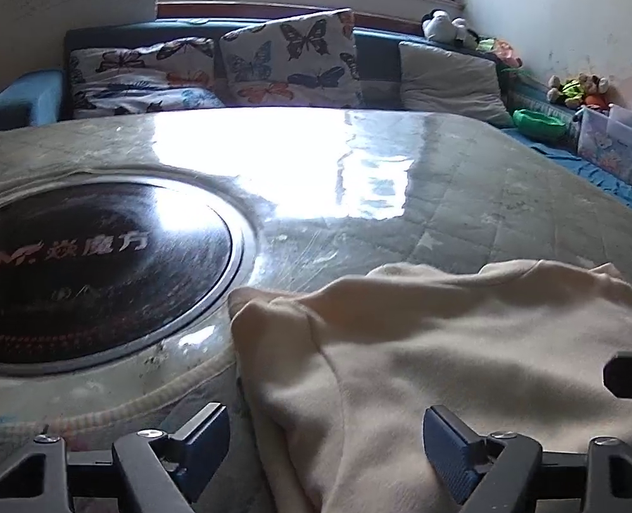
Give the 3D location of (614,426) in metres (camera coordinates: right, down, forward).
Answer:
(0.126, 0.069, 0.159)

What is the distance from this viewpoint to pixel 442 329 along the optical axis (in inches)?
8.65

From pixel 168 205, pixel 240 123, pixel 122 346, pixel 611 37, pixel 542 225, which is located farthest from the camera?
pixel 611 37

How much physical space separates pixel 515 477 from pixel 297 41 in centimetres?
206.3

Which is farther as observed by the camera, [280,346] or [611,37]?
[611,37]

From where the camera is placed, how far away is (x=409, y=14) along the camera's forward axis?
279.7cm

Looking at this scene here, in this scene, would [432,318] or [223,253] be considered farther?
[223,253]

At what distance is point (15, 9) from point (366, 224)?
2.07 m

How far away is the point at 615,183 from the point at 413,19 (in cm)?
181.8

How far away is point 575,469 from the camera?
0.08m

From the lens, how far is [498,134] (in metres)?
0.69

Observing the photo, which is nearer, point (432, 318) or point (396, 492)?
point (396, 492)

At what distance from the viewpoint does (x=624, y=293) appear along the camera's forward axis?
0.27 meters

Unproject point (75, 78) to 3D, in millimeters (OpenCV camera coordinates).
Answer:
(-944, -720, 1591)

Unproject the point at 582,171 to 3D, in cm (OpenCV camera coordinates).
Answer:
(109.2, -37.2, 169.7)

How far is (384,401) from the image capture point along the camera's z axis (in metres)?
0.17

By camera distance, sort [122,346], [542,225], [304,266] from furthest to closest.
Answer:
[542,225]
[304,266]
[122,346]

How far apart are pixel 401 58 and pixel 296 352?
2.26m

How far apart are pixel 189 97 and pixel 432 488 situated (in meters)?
1.75

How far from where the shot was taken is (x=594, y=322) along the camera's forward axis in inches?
9.56

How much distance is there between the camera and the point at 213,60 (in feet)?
6.02

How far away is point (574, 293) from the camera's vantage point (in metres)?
0.27

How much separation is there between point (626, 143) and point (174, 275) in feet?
6.73
